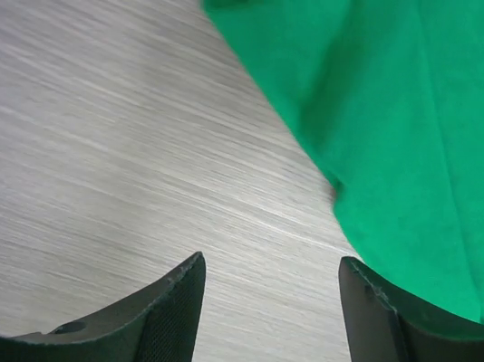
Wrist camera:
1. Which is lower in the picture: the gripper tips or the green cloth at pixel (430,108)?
The gripper tips
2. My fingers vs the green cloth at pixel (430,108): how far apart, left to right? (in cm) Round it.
Right: 9 cm
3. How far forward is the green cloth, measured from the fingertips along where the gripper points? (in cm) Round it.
Approx. 10 cm
